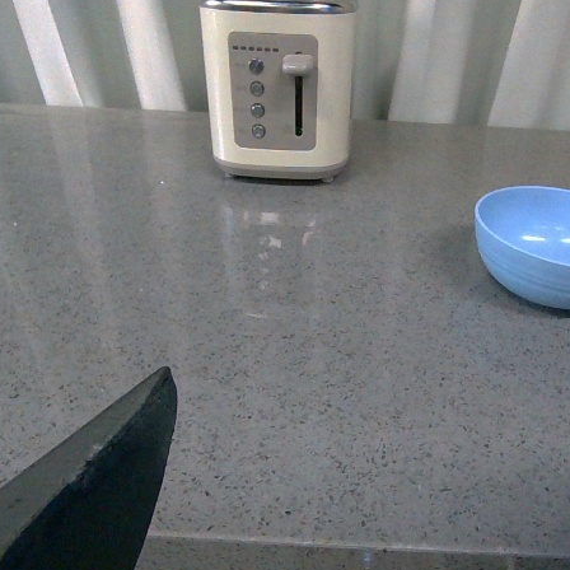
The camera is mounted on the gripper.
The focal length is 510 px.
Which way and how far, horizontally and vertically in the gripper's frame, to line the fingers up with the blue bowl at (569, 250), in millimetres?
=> 188 mm to the right and 122 mm down
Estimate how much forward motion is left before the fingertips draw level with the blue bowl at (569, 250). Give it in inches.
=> 12.0 in
